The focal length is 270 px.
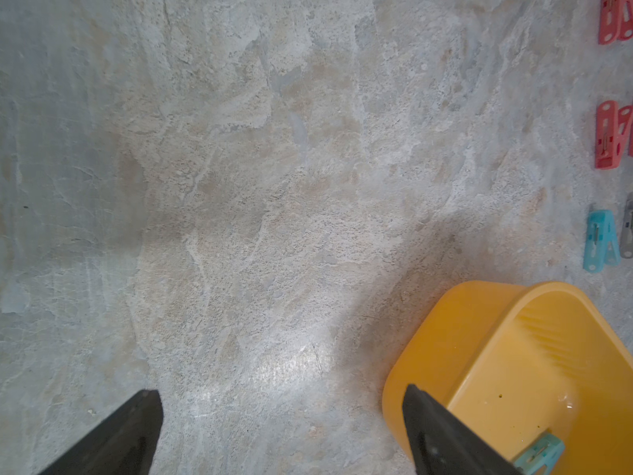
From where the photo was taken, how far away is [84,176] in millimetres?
139

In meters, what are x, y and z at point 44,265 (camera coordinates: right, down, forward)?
(-0.156, 0.015, 0.134)

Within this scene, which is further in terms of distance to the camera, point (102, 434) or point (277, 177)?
point (277, 177)

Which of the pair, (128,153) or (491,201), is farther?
(491,201)

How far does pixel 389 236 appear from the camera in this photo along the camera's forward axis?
0.215 meters

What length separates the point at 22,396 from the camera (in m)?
0.132

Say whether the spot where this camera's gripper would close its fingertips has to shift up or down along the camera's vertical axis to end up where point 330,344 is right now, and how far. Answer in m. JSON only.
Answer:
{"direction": "down", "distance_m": 0.023}

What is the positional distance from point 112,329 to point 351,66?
0.744 ft

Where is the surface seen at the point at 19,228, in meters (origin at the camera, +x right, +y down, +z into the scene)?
(-0.166, -0.005, 0.129)

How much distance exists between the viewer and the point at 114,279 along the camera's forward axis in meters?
0.147

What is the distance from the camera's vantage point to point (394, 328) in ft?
0.728

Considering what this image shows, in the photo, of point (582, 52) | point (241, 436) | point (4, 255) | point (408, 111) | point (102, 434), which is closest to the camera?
point (102, 434)

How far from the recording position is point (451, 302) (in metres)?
0.216

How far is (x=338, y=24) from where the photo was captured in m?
0.190

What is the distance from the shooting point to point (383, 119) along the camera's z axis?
20.7 cm

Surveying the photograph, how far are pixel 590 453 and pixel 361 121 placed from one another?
0.357 m

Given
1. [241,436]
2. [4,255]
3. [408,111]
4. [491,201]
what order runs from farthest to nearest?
[491,201]
[408,111]
[241,436]
[4,255]

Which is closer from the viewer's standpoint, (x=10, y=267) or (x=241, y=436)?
(x=10, y=267)

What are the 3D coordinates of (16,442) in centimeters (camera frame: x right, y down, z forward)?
(-17.8, 11.4, 13.1)

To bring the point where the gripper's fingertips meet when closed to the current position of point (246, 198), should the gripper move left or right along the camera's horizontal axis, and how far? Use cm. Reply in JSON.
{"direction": "left", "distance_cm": 3.6}

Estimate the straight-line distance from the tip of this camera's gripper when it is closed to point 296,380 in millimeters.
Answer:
112

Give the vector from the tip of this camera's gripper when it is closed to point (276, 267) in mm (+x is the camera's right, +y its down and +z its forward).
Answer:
(-17, -34, 91)

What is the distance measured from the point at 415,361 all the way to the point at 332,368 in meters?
0.060

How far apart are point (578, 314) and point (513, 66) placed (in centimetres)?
18.6

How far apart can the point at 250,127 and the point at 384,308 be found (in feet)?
0.529

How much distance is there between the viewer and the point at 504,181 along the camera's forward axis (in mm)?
253

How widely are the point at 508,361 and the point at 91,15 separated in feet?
1.287
